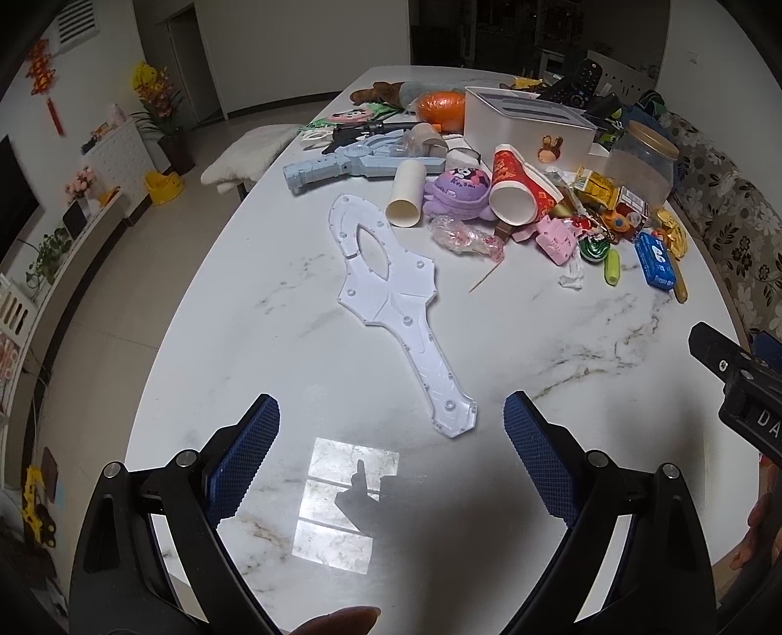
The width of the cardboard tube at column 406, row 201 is 4 centimetres.
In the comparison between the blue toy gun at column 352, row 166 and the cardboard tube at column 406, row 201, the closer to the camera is the cardboard tube.
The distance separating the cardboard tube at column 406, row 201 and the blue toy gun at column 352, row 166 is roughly 14 centimetres.
